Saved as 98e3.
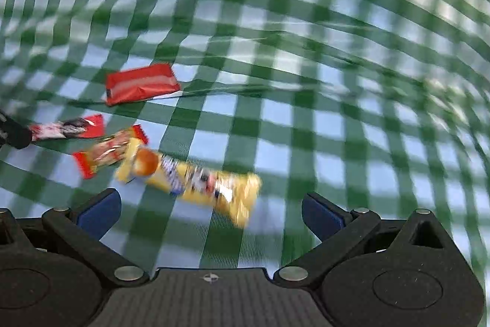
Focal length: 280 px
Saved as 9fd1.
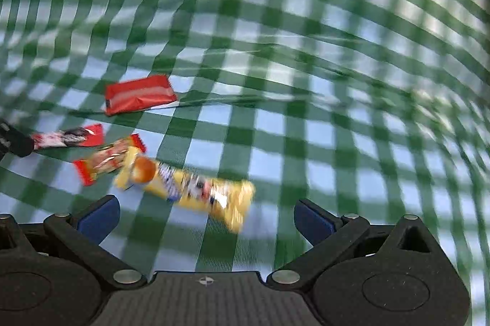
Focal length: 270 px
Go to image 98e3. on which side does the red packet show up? left
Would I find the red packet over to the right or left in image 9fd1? left
